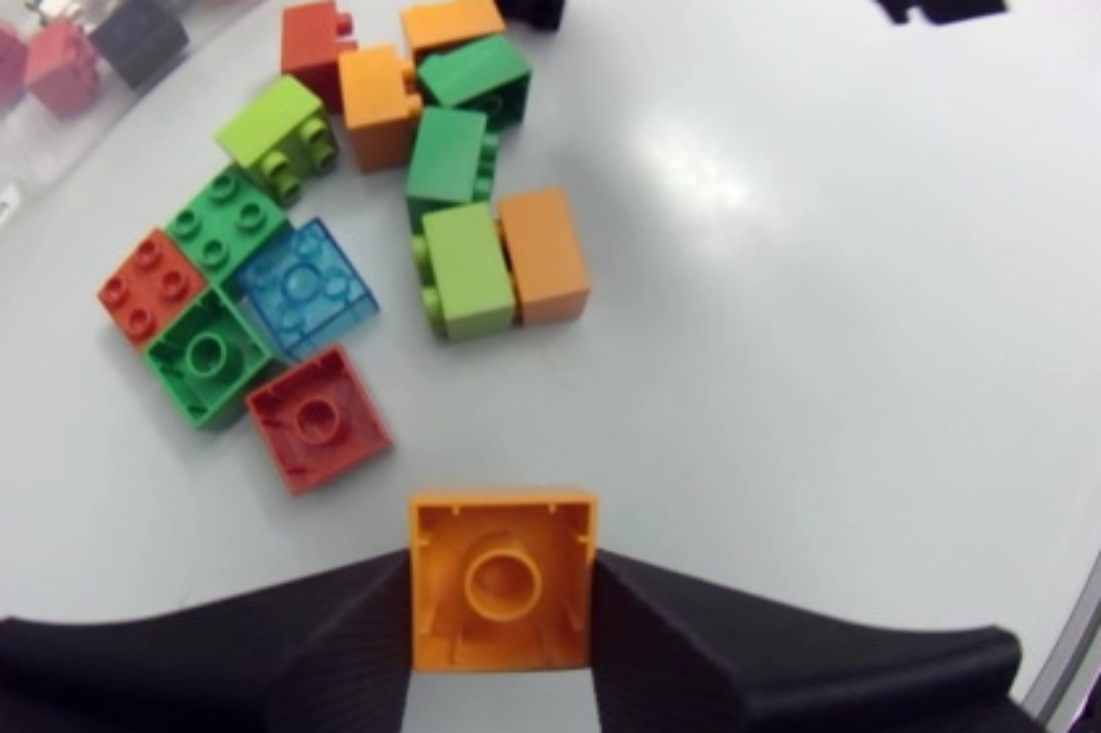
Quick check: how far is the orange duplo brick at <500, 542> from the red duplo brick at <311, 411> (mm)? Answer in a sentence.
My estimate is 88 millimeters.
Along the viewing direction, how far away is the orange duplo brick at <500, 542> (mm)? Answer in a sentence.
I'd estimate 95 millimeters.
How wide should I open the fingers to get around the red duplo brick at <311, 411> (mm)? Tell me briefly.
Looks like 32 millimeters.
